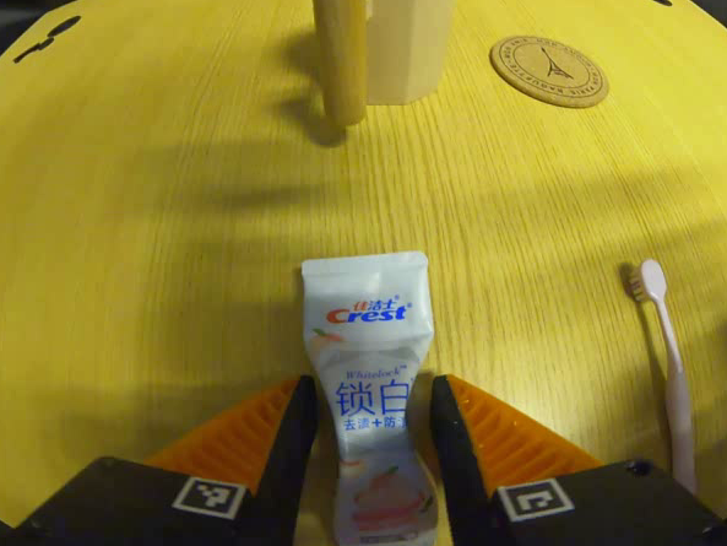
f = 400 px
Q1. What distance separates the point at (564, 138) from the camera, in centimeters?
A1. The point at (564, 138) sits about 20.2 cm away.

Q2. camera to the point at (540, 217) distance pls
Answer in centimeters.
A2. I'd estimate 18.1 cm.

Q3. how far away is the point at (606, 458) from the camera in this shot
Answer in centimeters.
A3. I'd say 13.4 cm.

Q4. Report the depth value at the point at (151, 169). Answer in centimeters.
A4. Roughly 19.9 cm from the viewpoint.

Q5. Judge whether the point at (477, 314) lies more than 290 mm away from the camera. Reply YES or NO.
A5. NO

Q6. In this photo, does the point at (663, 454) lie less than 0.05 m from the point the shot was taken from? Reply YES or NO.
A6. NO

